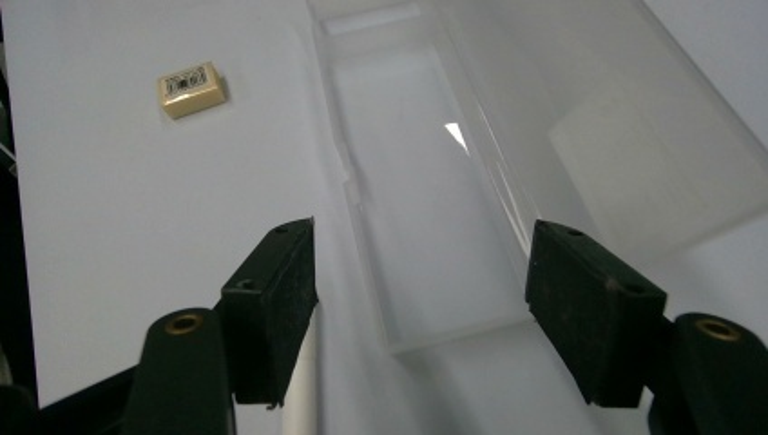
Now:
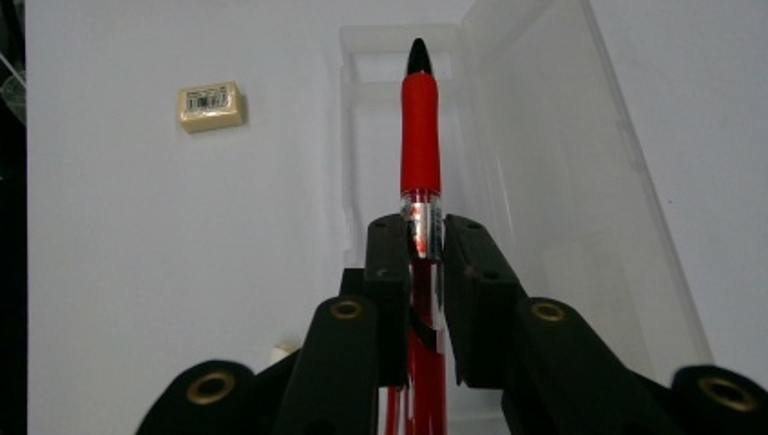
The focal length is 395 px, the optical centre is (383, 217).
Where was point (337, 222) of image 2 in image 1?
[333, 169]
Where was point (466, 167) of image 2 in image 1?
[454, 96]
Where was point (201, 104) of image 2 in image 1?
[181, 86]
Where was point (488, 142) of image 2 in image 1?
[471, 70]
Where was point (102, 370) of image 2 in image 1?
[112, 355]
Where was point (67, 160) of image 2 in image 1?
[57, 165]
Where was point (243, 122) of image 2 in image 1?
[226, 100]
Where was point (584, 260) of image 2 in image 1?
[590, 119]
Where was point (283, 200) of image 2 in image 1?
[275, 160]
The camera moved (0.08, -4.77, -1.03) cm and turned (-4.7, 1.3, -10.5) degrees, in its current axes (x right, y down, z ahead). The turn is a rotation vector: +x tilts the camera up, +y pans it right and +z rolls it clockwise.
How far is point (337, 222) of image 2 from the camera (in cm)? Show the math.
Match in image 1: (333, 169)
Lens distortion: small
With the camera's turn undone = (333, 169) rotated by (4.7, -1.3, 10.5) degrees = (336, 126)
Parallax in y = 126 - 222 = -96 px
Pixels from centre = 126 - 217 = -91 px
Depth = (focal length · move down - pixels from centre · move ahead) / parallax = (395 · (-4.77) - (-91) · (-1.03)) / (-96) = (-1884.15 - 93.73) / (-96) = -1977.88 / (-96) = 20.6 cm
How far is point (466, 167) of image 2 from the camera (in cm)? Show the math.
Match in image 1: (454, 96)
Lens distortion: small
With the camera's turn undone = (454, 96) rotated by (4.7, -1.3, 10.5) degrees = (471, 75)
Parallax in y = 75 - 167 = -92 px
Pixels from centre = 75 - 217 = -142 px
Depth = (focal length · move down - pixels from centre · move ahead) / parallax = (395 · (-4.77) - (-142) · (-1.03)) / (-92) = (-1884.15 - 146.26) / (-92) = -2030.41 / (-92) = 22.1 cm
